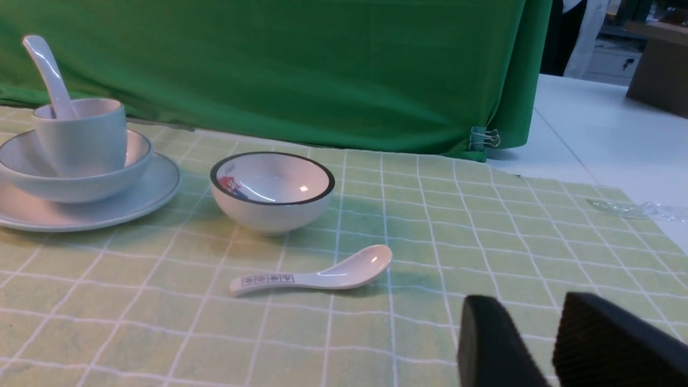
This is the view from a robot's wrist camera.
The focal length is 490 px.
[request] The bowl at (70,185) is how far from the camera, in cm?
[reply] 38.8 cm
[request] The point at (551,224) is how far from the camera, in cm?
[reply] 50.6 cm
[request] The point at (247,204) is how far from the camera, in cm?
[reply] 39.0 cm
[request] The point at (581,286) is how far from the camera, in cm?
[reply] 41.3 cm
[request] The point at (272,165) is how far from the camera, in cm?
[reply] 46.9 cm
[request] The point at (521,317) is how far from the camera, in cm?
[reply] 36.8 cm
